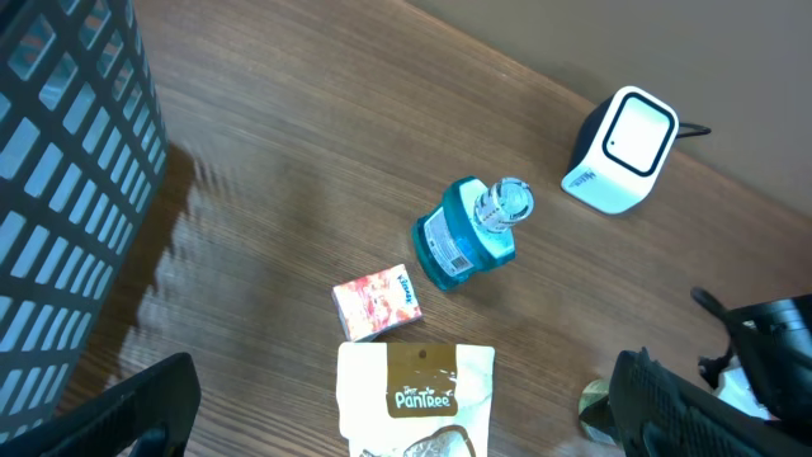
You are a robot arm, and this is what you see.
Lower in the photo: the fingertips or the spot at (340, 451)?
the spot at (340, 451)
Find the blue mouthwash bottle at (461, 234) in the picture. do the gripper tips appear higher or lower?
lower
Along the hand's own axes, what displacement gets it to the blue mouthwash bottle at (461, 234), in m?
right by 0.043 metres; down by 0.073 metres; forward by 0.217 metres
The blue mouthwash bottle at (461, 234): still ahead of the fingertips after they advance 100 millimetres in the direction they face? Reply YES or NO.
YES
